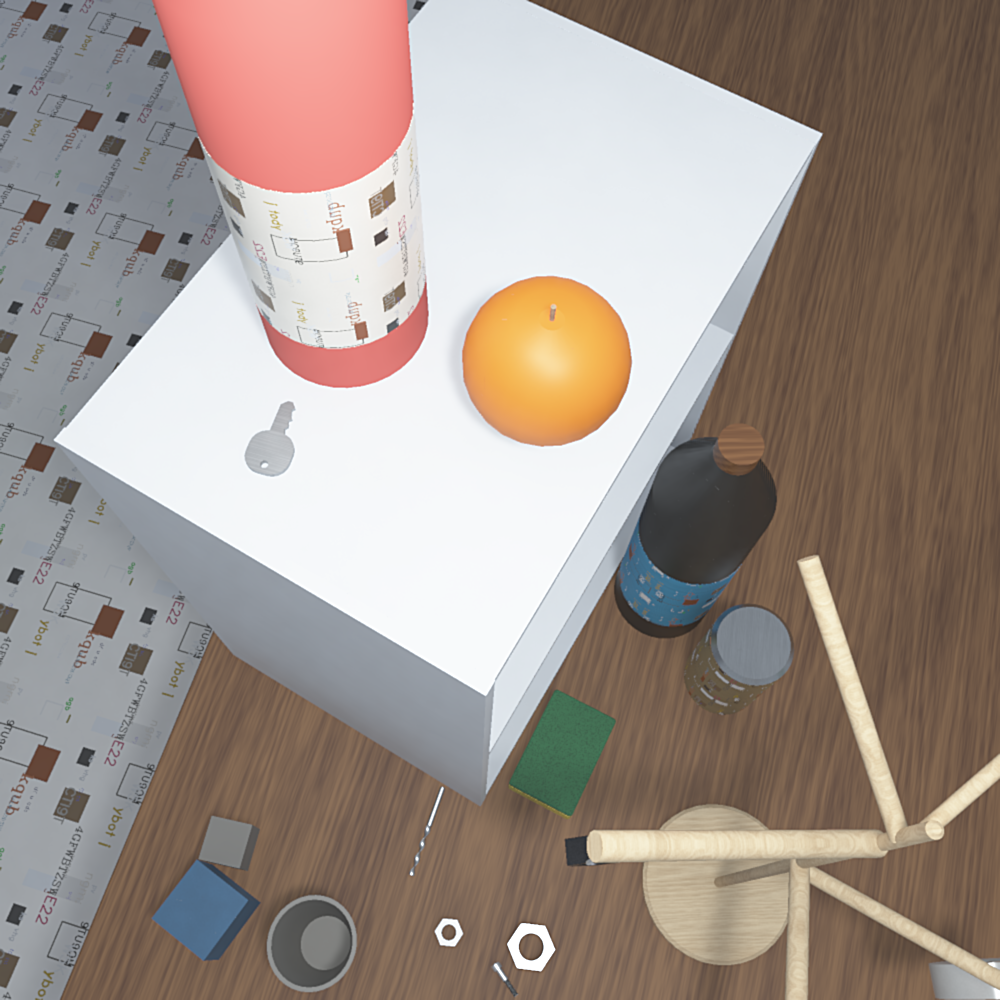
Depth reading at the bottle at (695, 531)?
=> Approximately 727 millimeters
Estimate the camera's range to the spot at (851, 319).
=> Approximately 1083 millimeters
Length of the straight line joining the block at (206, 911) and the can at (738, 659)?
=> Approximately 452 millimeters
I'd like the distance from the camera to the spot at (757, 262).
=> Approximately 732 millimeters
Determine whether the block at (206, 911) is positioned at a distance of less than 2000 millimeters from the camera. (Y/N)
=> Y
